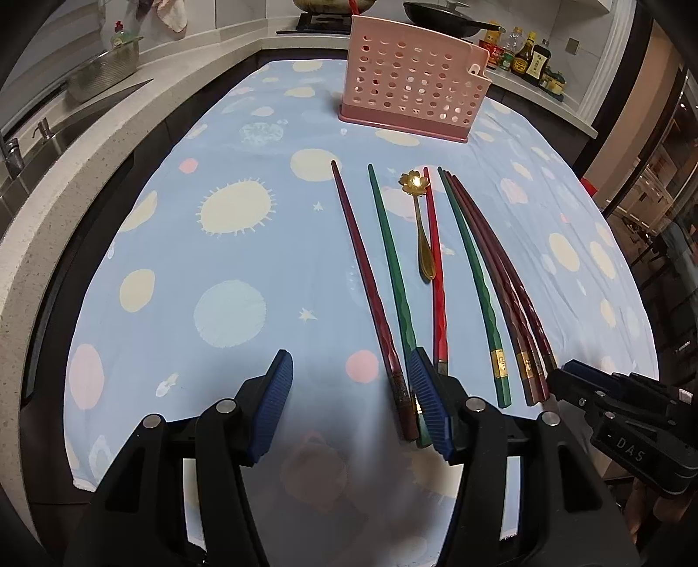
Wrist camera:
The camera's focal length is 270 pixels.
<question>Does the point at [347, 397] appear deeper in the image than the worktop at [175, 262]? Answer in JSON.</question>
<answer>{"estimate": false}</answer>
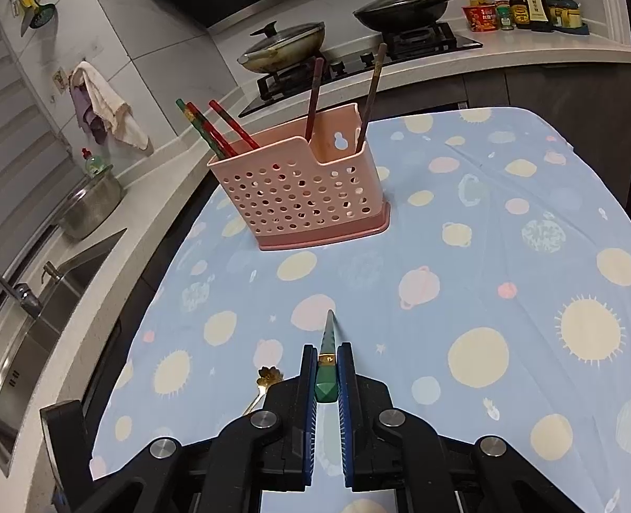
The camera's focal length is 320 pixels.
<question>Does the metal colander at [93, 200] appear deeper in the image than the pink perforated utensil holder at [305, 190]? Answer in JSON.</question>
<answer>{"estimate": true}</answer>
